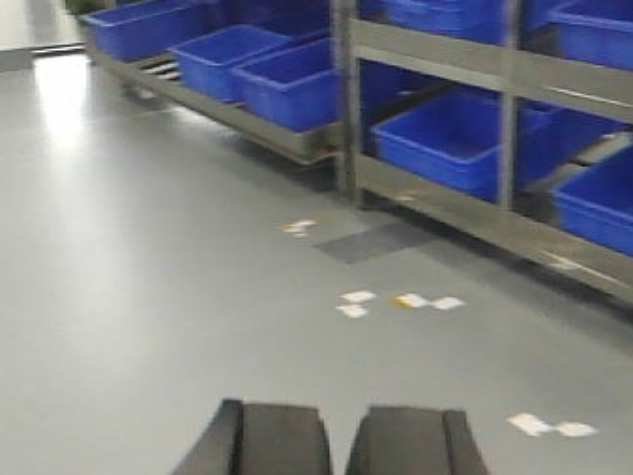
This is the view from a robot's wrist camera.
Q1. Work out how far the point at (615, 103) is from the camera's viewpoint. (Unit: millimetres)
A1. That's 1849 millimetres.

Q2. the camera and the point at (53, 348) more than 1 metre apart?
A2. Yep

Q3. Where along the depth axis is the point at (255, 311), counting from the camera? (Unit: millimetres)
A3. 2160 millimetres or so.

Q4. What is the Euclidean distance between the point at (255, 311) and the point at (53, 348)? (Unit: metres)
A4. My estimate is 0.461 metres.

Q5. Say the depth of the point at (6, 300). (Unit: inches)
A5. Somewhere near 87.9 inches.

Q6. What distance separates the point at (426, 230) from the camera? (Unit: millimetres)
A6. Around 2558 millimetres.

